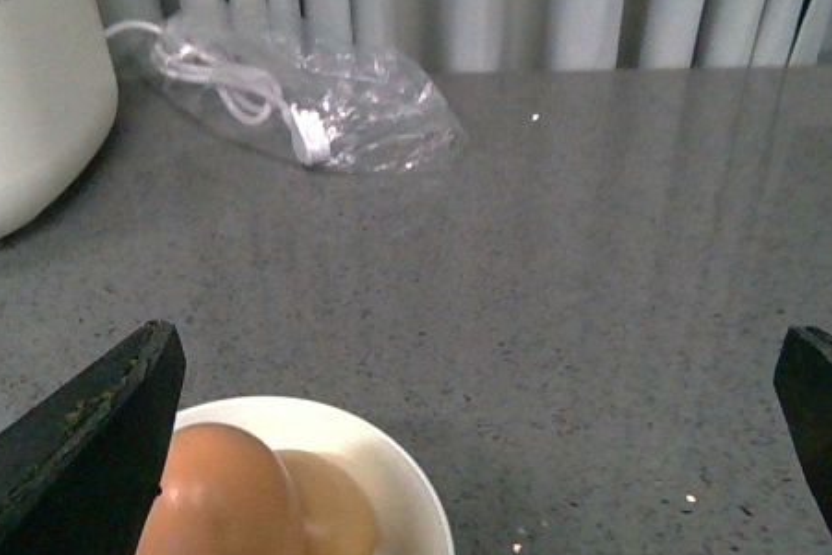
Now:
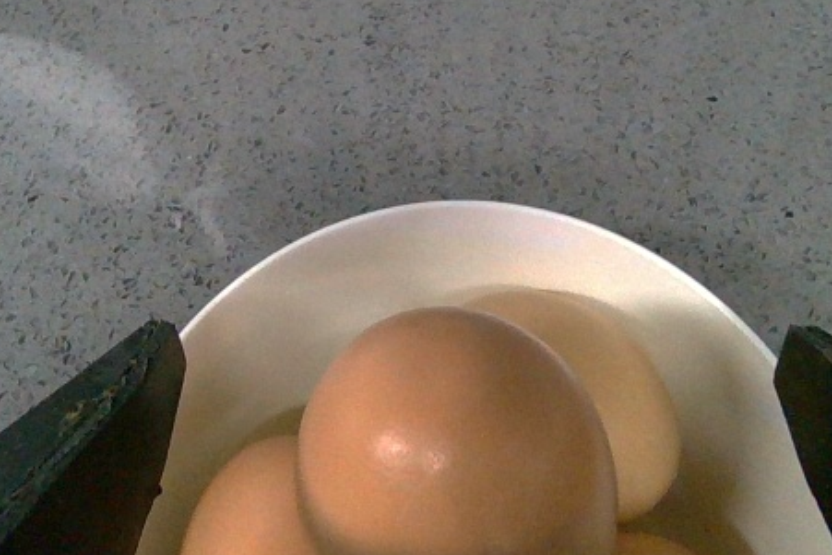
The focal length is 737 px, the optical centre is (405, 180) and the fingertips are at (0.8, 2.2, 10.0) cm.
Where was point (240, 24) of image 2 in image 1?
[93, 317]
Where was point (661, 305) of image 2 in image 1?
[364, 450]
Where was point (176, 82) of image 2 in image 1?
[41, 362]
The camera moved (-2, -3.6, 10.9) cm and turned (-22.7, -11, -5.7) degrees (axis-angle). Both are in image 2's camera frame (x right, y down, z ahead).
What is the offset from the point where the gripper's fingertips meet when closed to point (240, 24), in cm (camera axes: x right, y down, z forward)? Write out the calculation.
Match in image 1: (93, 317)
Lens distortion: small
Corrected for the turn = (93, 317) rotated by (22.7, 11, 5.7) degrees = (251, -2)
Disparity in y = -2 − 24 = -26 px
Pixels from centre = -2 − 180 = -182 px
Depth = (focal length × move down − pixels from centre × move ahead) ÷ disparity = (737 × (-3.6) − (-182) × 10.9) ÷ (-26) = (-2653.2 − (-1983.8)) ÷ (-26) = -669.4 ÷ (-26) = 25.7 cm
Right of the camera = (x − centre x) × depth ÷ focal length = (240 − 405) × 25.7 ÷ 737 = -5.8 cm
Down from the camera = (y − centre y) × depth ÷ focal length = (24 − 180) × 25.7 ÷ 737 = -5.4 cm
From the fingertips = (right, down, depth) − fingertips = (-5.8, -5.4, 25.7) − (0.8, 2.2, 10.0) = (-6.6, -7.6, 15.7) cm
Between the fingers? no
